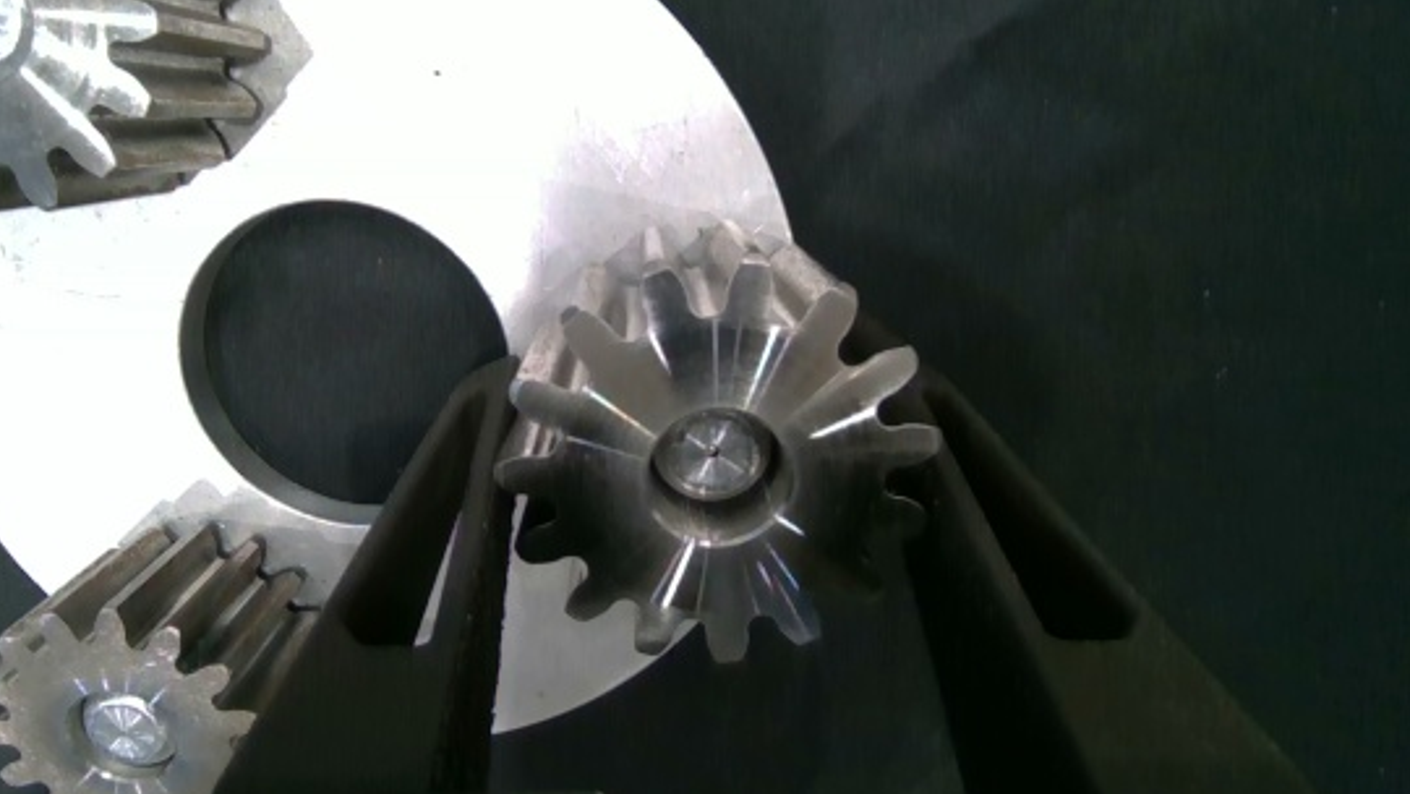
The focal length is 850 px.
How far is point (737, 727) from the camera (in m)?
0.154
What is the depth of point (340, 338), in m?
0.130
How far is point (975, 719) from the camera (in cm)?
8.5
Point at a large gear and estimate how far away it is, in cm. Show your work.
Location: (703, 458)
Edge pixels: (589, 617), (835, 282)
Apparent size = sqrt((835 - 589)^2 + (617 - 282)^2) = 416 px
Physical size: about 4.6 cm
Distance from the camera = focal length * physical size / apparent size = 850 * 4.6 / 416 = 9.4 cm
